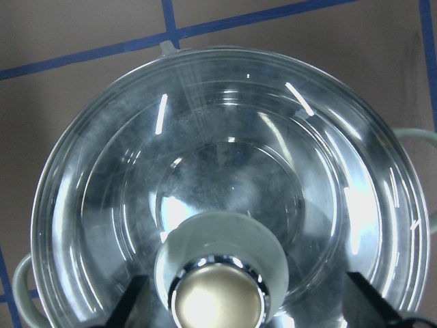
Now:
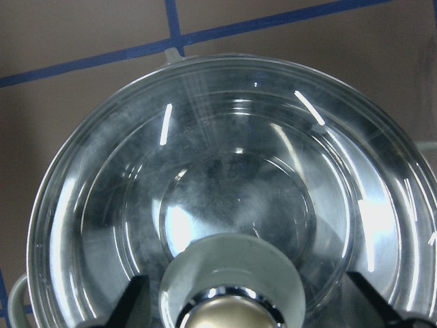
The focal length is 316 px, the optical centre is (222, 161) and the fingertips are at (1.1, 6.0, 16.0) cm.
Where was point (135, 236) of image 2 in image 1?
[132, 214]
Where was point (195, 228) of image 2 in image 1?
[190, 213]
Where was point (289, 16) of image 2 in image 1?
[280, 10]
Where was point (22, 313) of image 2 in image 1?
[27, 297]
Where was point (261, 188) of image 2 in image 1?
[253, 176]
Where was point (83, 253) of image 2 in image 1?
[83, 231]
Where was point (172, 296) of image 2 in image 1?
[166, 269]
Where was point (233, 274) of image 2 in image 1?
[222, 246]
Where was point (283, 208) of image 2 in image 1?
[274, 194]
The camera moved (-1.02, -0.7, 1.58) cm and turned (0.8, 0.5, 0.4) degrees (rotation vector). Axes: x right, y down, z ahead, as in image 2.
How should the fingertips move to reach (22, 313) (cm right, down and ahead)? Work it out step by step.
Same point in image 1: (27, 297)
Lens distortion: small
Without the rotation = (27, 297) rotated by (-0.8, -0.5, -0.4) degrees = (23, 304)
Parallax in y = 304 - 313 = -9 px, too small to triangulate
Depth by eye ≈ 21.0 cm
Right of the camera ≈ -13.5 cm
Down from the camera ≈ 10.2 cm
From the fingertips = (right, down, depth) - fingertips = (-13.5, 10.2, 21.0) - (1.1, 6.0, 16.0) = (-14.6, 4.2, 5.0) cm
Between the fingers? no
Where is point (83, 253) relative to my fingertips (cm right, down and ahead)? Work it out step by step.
Same point in image 1: (83, 231)
Lens distortion: small
Without the rotation = (83, 231) rotated by (-0.8, -0.5, -0.4) degrees = (80, 237)
Parallax in y = 237 - 253 = -16 px
Pixels from centre = 237 - 161 = 76 px
Depth = (focal length · move down - pixels from centre · move ahead) / parallax = (316 · (-0.7) - 76 · 1.58) / (-16) = (-221.2 - 120.08) / (-16) = -341.28 / (-16) = 21.3 cm
Right of the camera = (x - centre x) · depth / focal length = (83 - 222) · 21.3 / 316 = -9.4 cm
Down from the camera = (y - centre y) · depth / focal length = (253 - 161) · 21.3 / 316 = 6.2 cm
From the fingertips = (right, down, depth) - fingertips = (-9.4, 6.2, 21.3) - (1.1, 6.0, 16.0) = (-10.5, 0.2, 5.3) cm
Between the fingers? no
